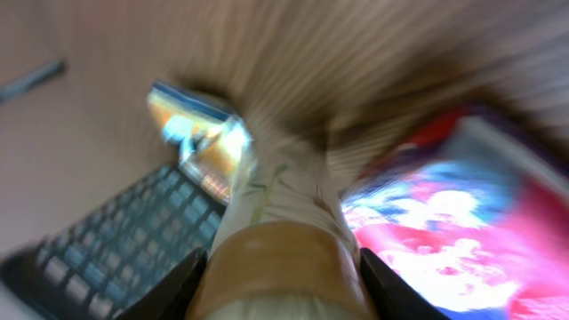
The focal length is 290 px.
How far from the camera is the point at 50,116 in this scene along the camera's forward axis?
76.2 cm

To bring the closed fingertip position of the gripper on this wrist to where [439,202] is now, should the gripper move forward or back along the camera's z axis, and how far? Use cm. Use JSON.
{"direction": "forward", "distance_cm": 6.1}

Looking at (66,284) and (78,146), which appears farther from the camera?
(78,146)

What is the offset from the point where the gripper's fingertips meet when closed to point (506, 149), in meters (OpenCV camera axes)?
(0.110, -0.039, 0.045)

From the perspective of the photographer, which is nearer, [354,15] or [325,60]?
[354,15]

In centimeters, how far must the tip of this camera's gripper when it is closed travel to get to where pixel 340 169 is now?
18.1

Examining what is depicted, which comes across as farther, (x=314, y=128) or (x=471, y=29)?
(x=314, y=128)

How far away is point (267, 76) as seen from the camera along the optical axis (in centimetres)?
24.4

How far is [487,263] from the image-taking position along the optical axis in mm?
156

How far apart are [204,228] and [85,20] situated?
0.350 m

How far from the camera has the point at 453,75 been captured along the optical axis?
152mm

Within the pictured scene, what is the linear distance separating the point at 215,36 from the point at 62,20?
1.194 feet

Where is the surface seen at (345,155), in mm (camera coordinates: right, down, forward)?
(54, -3, 248)

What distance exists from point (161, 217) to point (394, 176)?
0.382 metres

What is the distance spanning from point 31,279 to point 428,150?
1.494ft

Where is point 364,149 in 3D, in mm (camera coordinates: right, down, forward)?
(66, -7, 230)

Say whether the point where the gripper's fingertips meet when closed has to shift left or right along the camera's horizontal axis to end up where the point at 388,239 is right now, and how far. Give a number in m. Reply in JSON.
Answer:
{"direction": "right", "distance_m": 0.068}

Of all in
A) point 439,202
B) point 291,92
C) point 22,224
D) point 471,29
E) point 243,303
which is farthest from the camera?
point 22,224

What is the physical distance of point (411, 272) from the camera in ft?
0.605

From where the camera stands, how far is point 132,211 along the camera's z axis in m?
0.426

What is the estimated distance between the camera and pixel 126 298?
391 millimetres

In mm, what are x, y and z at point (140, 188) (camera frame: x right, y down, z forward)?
(-222, 47, 451)

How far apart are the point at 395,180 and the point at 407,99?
0.172 ft

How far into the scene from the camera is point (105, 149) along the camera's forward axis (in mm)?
818

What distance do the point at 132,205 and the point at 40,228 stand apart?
0.475 meters

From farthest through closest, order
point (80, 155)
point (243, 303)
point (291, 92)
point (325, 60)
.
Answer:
point (80, 155), point (291, 92), point (325, 60), point (243, 303)

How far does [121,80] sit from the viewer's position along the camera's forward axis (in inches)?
18.12
